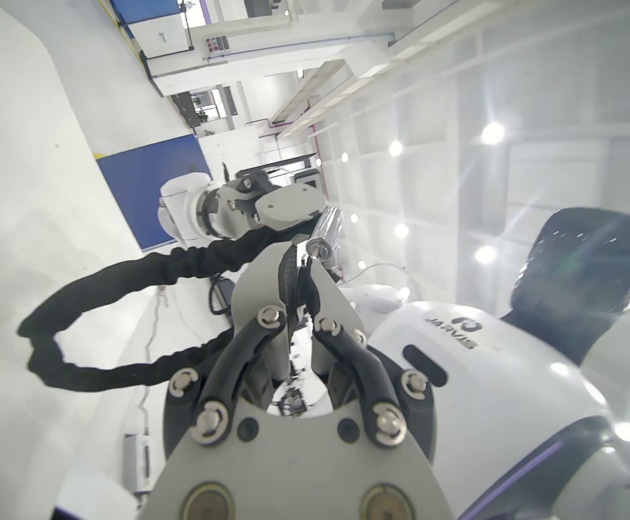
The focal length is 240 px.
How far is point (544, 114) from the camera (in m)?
3.24
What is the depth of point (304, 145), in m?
7.37
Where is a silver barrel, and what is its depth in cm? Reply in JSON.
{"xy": [322, 243], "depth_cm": 14.9}
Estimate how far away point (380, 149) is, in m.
5.66
